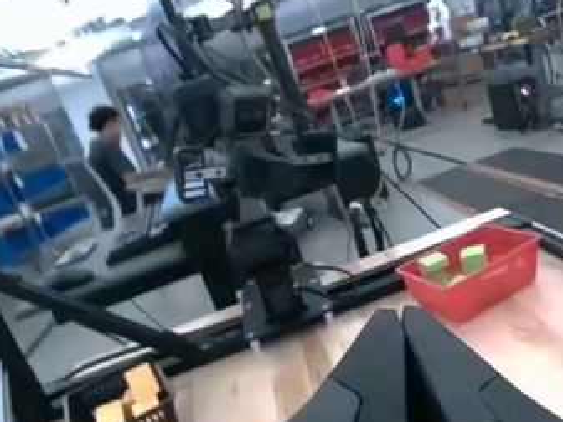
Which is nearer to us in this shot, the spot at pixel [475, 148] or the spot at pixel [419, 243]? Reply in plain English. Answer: It's the spot at pixel [419, 243].
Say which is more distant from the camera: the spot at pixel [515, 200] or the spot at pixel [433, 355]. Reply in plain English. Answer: Probably the spot at pixel [515, 200].
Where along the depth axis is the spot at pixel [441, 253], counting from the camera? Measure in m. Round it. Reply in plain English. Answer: The spot at pixel [441, 253] sits about 0.7 m away.
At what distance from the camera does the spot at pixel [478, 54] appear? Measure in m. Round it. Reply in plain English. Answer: About 4.8 m.
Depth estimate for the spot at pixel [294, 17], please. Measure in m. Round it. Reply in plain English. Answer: I'd say 4.4 m.
